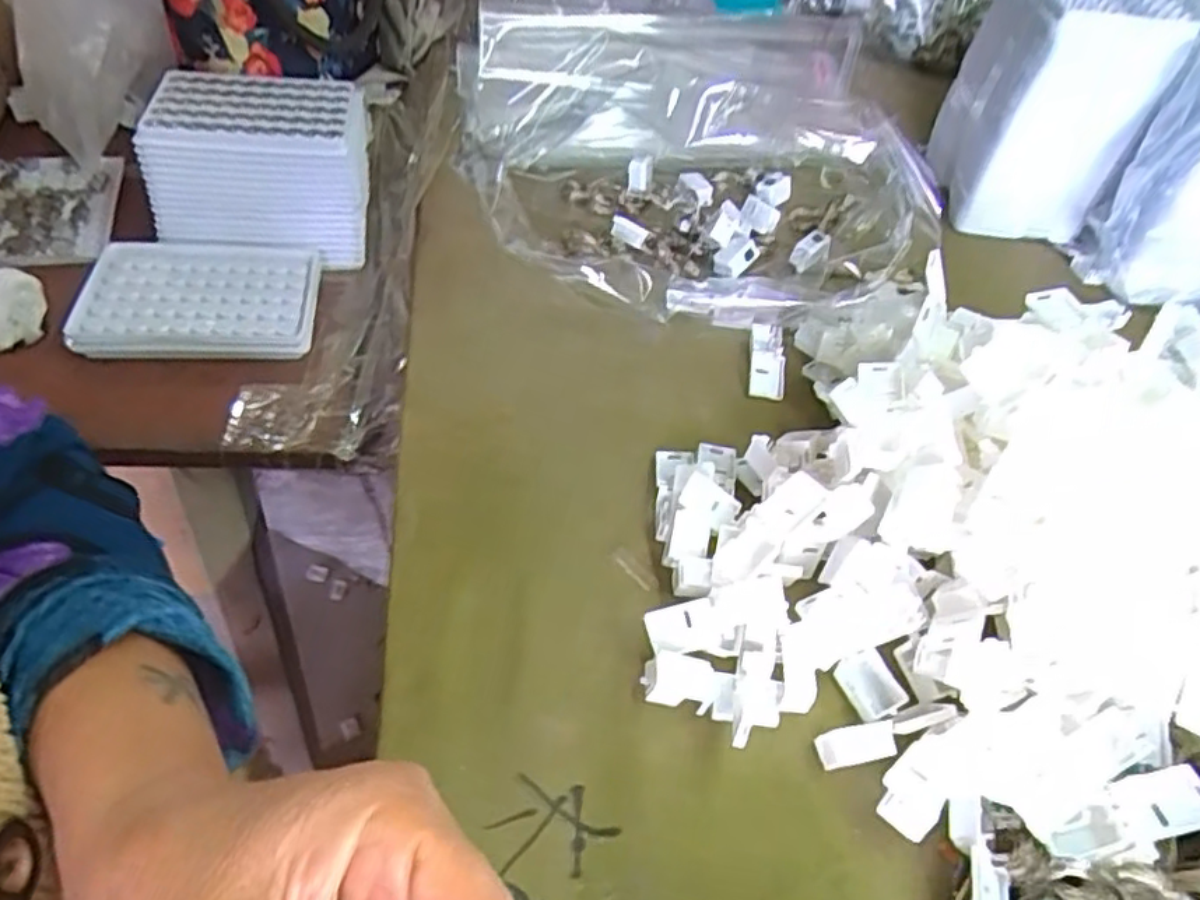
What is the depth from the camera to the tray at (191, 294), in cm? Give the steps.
Edge pixels: (74, 301), (316, 301)
True size parallel to the image plane ~ 15.1 cm
Size in the image = 316 - 74 = 242 px
Focal length ~ 810 px
Distance from the camera = focal length * true size / size in the image = 810 * 15.1 / 242 = 50.5 cm
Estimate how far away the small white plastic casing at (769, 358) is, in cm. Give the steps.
Edge pixels: (769, 324), (765, 399)
True size parallel to the image plane ~ 4.4 cm
Size in the image = sqrt((769 - 765)**2 + (399 - 324)**2) = 75 px
Distance from the camera = focal length * true size / size in the image = 810 * 4.4 / 75 = 47.5 cm
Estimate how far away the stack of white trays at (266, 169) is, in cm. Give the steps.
Edge pixels: (134, 152), (368, 152)
True size parallel to the image plane ~ 15.8 cm
Size in the image = 368 - 134 = 234 px
Distance from the camera = focal length * true size / size in the image = 810 * 15.8 / 234 = 54.7 cm
